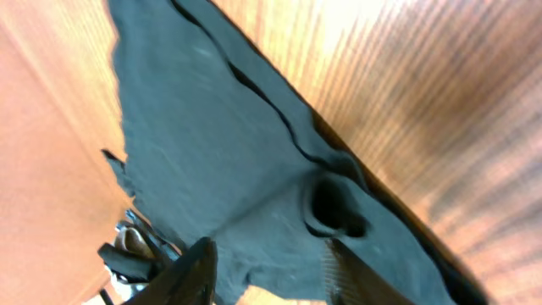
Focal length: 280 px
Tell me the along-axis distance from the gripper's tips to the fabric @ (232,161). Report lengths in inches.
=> 3.8in.
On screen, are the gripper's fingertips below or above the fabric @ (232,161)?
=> Below.
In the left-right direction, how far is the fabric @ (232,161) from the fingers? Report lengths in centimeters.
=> Left: 2.5cm.
